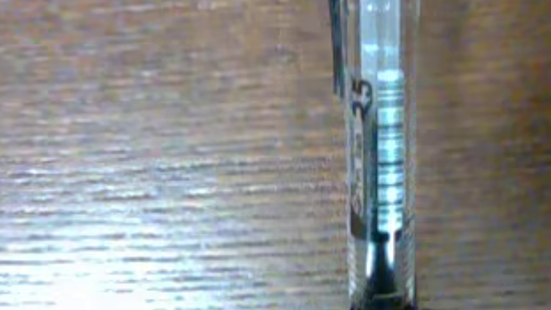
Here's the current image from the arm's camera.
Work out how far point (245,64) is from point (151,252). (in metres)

approximately 0.040 m

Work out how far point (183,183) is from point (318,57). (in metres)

approximately 0.033 m

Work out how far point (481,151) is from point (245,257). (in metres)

approximately 0.046 m

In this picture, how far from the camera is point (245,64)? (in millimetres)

approximately 97 mm

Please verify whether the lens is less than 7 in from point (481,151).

yes

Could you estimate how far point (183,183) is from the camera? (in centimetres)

approximately 10.6 cm

